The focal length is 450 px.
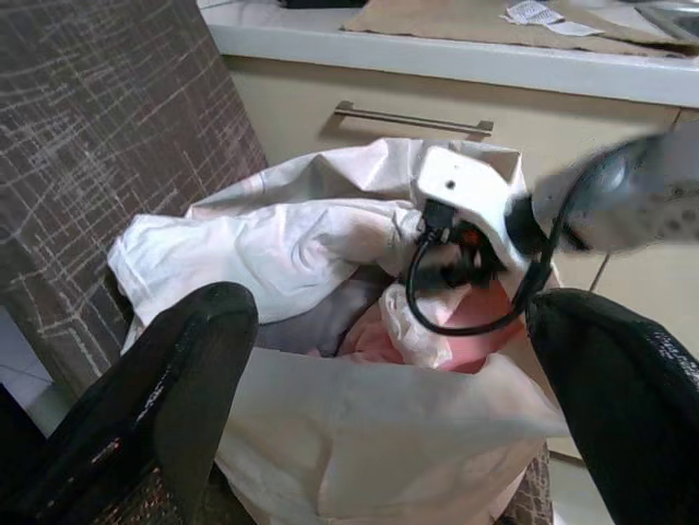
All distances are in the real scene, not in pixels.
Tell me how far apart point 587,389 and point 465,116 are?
51.9 centimetres

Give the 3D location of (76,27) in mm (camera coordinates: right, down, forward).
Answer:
(-244, -209, 386)

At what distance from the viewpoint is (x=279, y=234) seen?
429 millimetres

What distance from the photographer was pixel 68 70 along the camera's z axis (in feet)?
1.226

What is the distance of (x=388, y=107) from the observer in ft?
1.855

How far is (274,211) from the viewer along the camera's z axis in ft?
1.433

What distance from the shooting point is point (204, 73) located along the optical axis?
51.8 cm

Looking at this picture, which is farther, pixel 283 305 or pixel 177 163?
pixel 177 163

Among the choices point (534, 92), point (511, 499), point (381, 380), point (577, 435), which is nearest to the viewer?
point (577, 435)

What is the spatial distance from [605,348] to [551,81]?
0.502m

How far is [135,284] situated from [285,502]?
202 mm

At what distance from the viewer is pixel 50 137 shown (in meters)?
0.353

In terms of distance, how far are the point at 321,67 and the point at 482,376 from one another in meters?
0.438

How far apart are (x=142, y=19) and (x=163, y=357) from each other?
0.501 meters

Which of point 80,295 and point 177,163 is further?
point 177,163

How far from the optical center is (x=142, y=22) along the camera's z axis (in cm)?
44.7

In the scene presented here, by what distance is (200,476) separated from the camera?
3.05 inches

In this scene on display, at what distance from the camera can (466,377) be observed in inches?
10.98

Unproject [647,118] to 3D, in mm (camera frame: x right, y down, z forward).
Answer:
(333, -165, 497)

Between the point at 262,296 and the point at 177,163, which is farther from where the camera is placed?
the point at 177,163

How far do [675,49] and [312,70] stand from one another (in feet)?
1.346

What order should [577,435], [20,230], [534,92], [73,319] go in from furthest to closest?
[534,92] > [73,319] > [20,230] > [577,435]

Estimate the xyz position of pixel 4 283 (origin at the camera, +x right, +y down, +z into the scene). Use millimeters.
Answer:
(-259, 14, 326)
